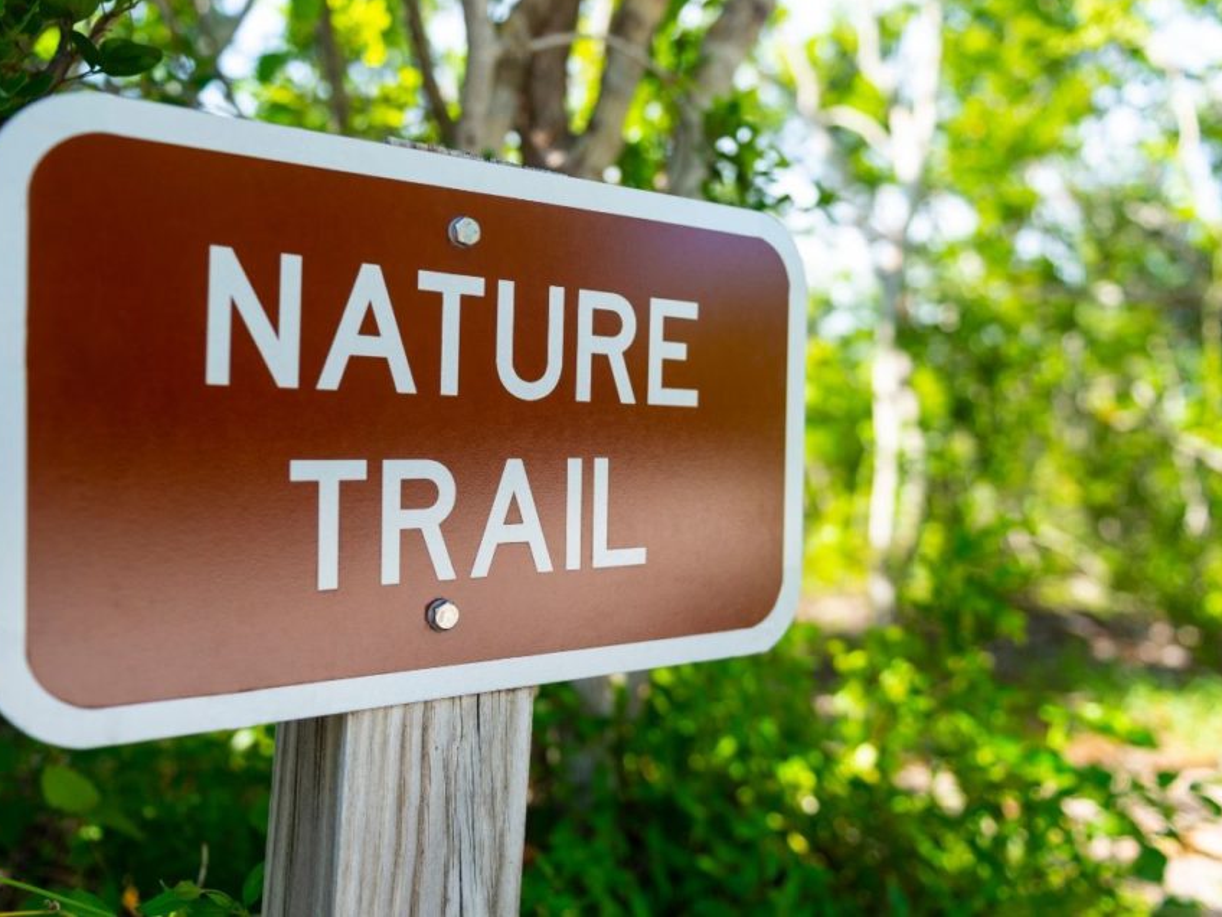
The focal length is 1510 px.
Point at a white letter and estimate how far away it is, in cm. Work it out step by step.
Pixel: (252, 317)
Endpoints: (231, 248), (278, 387)
Size in the image = √((278 - 231)² + (387 - 248)²) = 147 px
Physical size ≈ 5.7 cm
Depth = focal length × physical size / size in the image = 1510 × 5.7 / 147 = 58.6 cm
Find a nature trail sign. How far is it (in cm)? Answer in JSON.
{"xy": [365, 426], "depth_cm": 62.3}
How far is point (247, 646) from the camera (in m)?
0.60
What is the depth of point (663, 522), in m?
0.72
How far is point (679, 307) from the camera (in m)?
0.73
